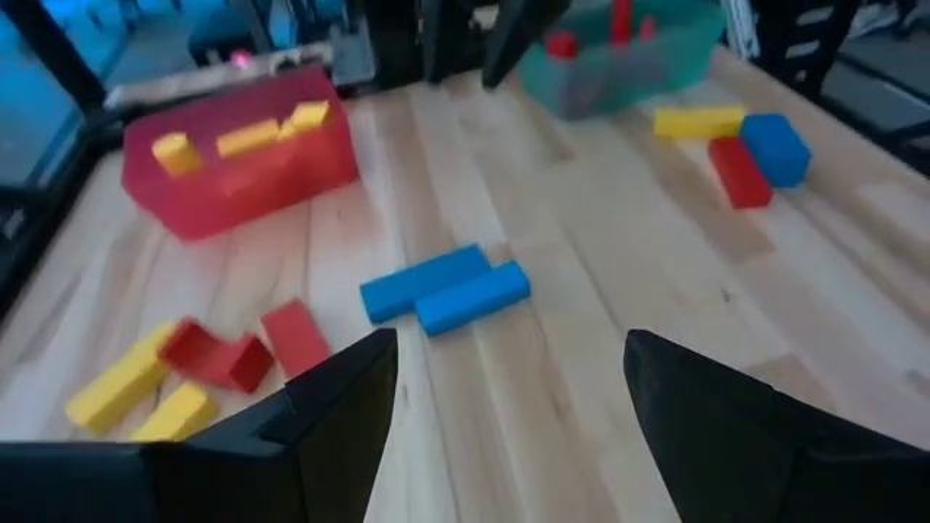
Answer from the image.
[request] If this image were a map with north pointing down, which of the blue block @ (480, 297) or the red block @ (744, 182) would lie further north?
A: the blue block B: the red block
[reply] A
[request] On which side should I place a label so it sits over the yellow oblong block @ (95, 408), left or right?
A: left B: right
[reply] A
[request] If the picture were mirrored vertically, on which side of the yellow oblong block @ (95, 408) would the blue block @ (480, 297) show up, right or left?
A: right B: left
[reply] A
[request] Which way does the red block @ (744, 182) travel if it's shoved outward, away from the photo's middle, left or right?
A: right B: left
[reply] A
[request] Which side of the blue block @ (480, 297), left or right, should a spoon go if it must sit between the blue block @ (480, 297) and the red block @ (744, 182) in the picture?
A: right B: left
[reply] A
